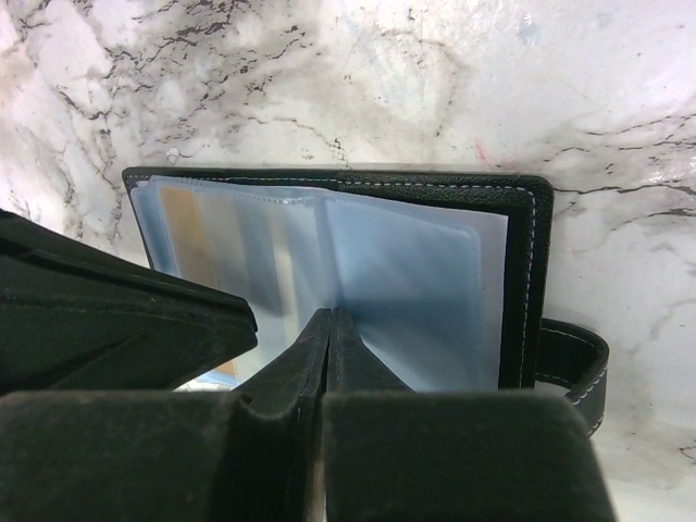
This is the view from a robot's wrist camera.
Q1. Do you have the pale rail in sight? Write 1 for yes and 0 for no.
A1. 0

Q2. What's the camera's distance to the strap? Use cm. Reply in plain English.
A2. The depth is 11.5 cm.

Q3. For this image, determine the depth of the spot at pixel (x=561, y=211). Use cm. Reply in plain English.
A3. The spot at pixel (x=561, y=211) sits about 10.3 cm away.

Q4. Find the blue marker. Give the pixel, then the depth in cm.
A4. I'd need a view that shows the blue marker, and this one doesn't.

